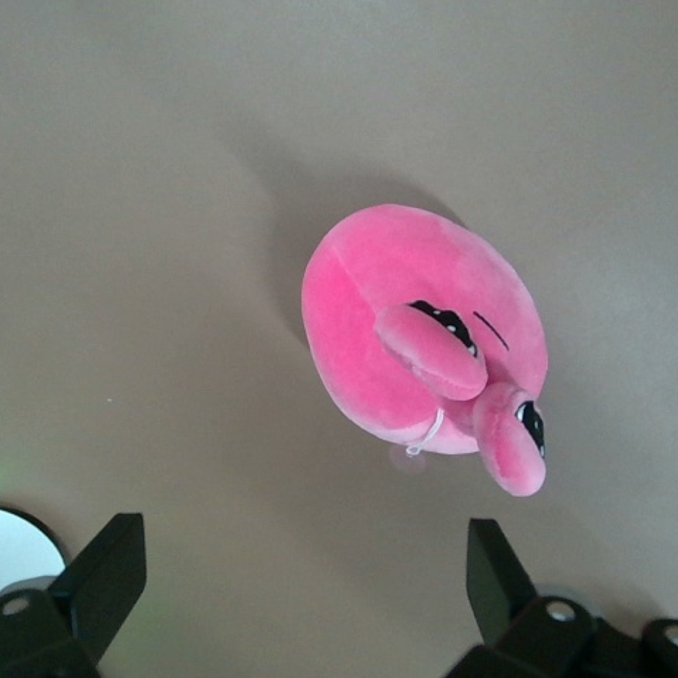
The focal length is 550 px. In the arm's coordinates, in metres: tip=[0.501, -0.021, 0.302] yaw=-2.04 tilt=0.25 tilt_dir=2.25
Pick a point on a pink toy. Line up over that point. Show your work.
Pink toy: at (423, 324)
Where the gripper would land: (353, 353)
Error right in the image ≈ 0.039 m
Error up in the image ≈ 0.034 m
Image right, in the arm's axes = (cos(yaw), sin(yaw)) = (cos(-2.04), sin(-2.04)) = (-0.452, -0.892)
Image up, in the arm's axes = (-sin(yaw), cos(yaw)) = (0.892, -0.452)
Move = error right × image right + error up × image up = 0.039 × (-0.452, -0.892) + 0.034 × (0.892, -0.452) = (0.013, -0.050) m
Goal = tip + move = (0.501, -0.021) + (0.013, -0.050) = (0.514, -0.071) m
Length of the move = √(0.013² + (-0.050)²) = 0.052 m
Lined up before the move (within 0.02 m)? 0.052 ≥ 0.02, so no
